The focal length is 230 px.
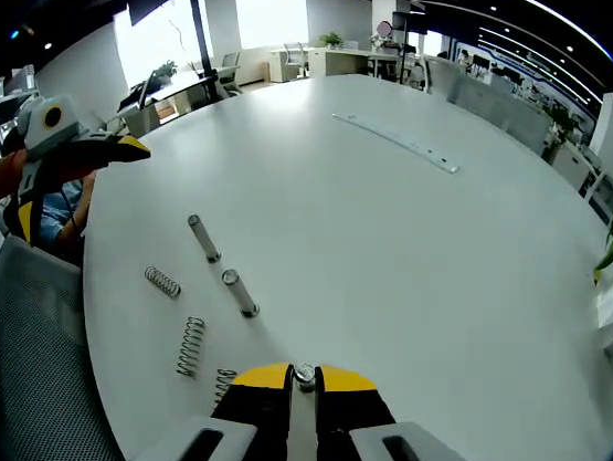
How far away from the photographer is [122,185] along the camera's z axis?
14.68 inches

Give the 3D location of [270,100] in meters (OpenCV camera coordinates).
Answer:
(-0.105, -0.398, 0.626)

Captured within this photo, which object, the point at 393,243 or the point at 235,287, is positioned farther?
the point at 393,243

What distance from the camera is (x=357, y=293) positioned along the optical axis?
20.3 cm

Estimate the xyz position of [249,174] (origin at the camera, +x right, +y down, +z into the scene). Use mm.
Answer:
(-86, -86, 340)

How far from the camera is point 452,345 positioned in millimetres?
160

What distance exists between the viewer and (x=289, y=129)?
447 millimetres

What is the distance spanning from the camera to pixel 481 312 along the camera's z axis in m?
0.178

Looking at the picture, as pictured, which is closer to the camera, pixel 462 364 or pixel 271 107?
pixel 462 364

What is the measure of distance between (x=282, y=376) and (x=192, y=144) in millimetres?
504

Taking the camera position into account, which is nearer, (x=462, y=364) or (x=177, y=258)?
(x=462, y=364)

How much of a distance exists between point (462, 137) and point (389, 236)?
0.443 meters

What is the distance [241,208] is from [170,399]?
0.229 m

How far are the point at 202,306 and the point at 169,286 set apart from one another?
46 millimetres

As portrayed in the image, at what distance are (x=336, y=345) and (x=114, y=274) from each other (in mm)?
279

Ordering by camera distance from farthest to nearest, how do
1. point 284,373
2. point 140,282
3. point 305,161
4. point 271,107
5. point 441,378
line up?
point 271,107
point 305,161
point 140,282
point 441,378
point 284,373

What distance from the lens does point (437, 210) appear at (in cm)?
27.6

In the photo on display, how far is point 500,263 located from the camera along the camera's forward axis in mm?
215

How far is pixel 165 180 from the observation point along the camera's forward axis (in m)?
0.356

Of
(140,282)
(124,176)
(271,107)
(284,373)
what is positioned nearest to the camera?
(284,373)

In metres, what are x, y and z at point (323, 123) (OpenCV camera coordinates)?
(0.037, -0.232, 0.468)

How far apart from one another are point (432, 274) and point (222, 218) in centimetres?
24.7

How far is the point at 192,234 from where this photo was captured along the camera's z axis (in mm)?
260
